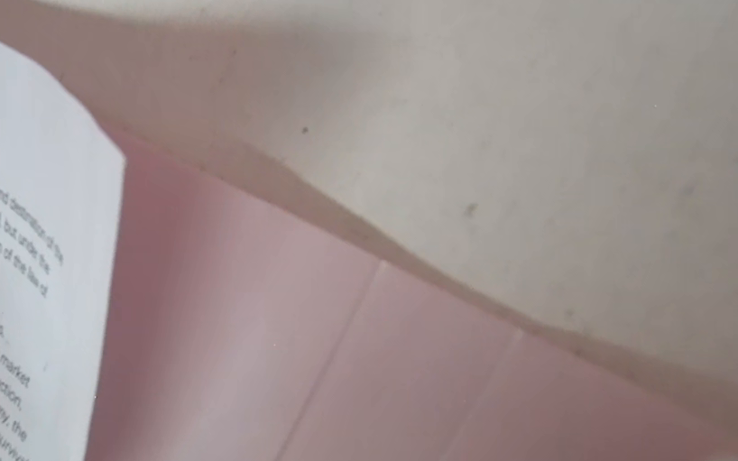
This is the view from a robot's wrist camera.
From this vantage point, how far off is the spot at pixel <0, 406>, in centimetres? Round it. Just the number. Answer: 12
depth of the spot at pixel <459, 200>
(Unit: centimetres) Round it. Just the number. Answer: 10
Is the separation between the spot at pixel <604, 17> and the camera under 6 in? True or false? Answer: True
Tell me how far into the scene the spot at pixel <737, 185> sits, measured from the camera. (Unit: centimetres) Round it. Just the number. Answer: 9
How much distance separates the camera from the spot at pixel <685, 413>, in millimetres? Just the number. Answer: 88
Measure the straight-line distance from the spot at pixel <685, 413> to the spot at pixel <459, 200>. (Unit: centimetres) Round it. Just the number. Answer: 4
